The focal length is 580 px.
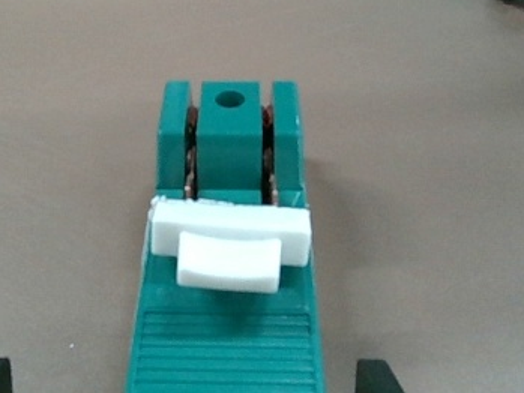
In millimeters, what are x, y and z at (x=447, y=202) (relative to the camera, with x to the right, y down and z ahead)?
(65, 2, 212)

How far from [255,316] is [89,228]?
0.084 metres

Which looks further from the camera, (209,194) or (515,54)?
(515,54)

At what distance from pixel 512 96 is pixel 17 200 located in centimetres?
21.1

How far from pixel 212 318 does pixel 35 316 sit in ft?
0.216

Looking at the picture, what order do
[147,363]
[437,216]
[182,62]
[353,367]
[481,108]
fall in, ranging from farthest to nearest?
[182,62] > [481,108] > [437,216] > [353,367] > [147,363]

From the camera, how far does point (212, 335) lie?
134 millimetres

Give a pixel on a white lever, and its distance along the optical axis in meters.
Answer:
(229, 243), 0.138 meters

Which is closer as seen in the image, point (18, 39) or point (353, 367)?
point (353, 367)

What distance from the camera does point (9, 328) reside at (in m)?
0.168

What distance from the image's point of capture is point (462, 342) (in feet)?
0.559

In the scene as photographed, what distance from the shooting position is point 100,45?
28.6 centimetres

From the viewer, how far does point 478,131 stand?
24.3cm

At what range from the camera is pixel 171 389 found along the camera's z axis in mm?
125

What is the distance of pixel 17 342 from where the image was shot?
16.5 centimetres

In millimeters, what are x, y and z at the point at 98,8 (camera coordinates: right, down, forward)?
(-92, -106, 317)

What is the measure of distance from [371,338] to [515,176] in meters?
0.096

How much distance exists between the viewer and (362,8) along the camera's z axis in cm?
32.1
